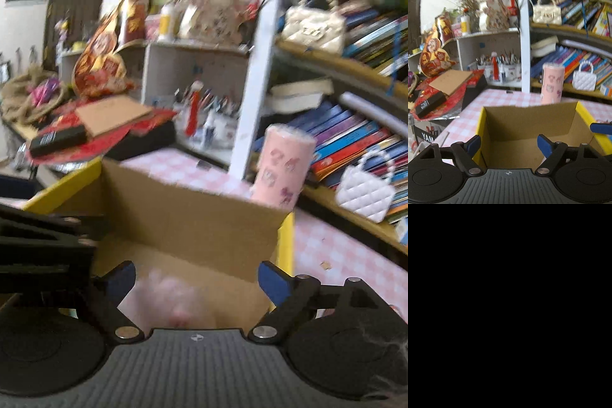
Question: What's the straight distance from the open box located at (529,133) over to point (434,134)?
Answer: A straight line from the open box located at (529,133) to point (434,134) would be 102.0 cm long.

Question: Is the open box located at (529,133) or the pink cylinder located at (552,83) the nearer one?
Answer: Comparing the open box located at (529,133) and the pink cylinder located at (552,83), the smaller distance from the camera belongs to the open box.

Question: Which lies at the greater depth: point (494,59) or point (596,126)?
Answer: Of point (494,59) and point (596,126), the more remote from the camera is point (494,59).

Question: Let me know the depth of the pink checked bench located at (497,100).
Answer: Judging by eye, the pink checked bench located at (497,100) is 52.5 cm from the camera.

